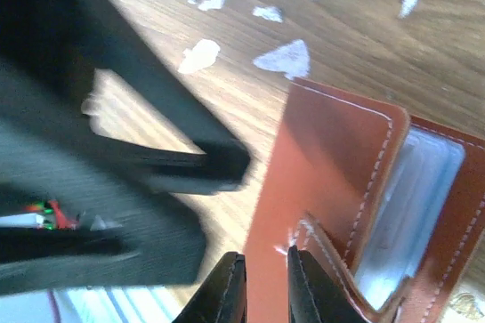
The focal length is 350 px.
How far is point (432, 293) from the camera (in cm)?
11.4
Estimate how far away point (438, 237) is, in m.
0.11
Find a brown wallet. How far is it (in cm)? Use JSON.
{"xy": [340, 138], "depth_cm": 10.2}
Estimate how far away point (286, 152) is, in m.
0.12
